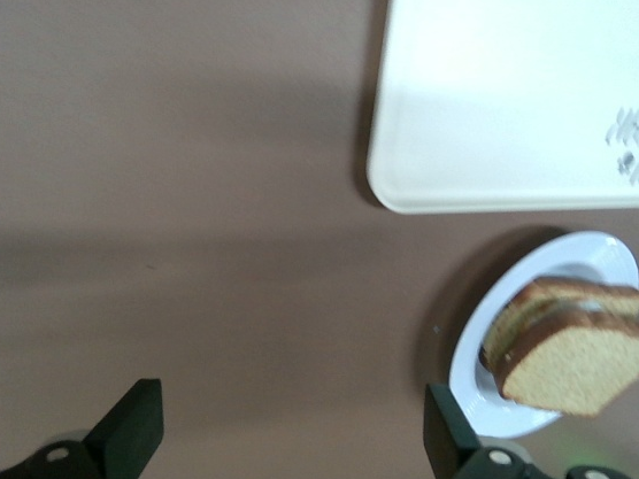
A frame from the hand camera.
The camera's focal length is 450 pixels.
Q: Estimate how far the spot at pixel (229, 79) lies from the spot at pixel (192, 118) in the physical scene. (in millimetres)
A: 31 millimetres.
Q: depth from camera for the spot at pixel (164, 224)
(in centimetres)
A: 27.4 centimetres.
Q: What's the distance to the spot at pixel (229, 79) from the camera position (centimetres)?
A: 25.6 centimetres.
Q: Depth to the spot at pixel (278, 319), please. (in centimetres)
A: 32.9 centimetres.
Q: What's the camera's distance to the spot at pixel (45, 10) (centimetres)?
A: 21.5 centimetres.
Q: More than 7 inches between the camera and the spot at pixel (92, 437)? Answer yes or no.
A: No.
